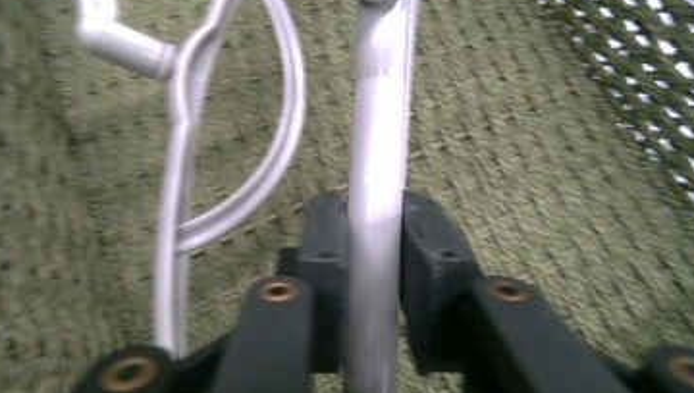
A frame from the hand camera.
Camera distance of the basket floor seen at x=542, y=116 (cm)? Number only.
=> 21.1
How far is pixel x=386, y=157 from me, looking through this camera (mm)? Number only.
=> 95
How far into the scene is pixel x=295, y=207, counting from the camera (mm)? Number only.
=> 192
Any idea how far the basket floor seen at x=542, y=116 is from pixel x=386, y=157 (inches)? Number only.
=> 5.9
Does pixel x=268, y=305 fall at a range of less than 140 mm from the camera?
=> yes
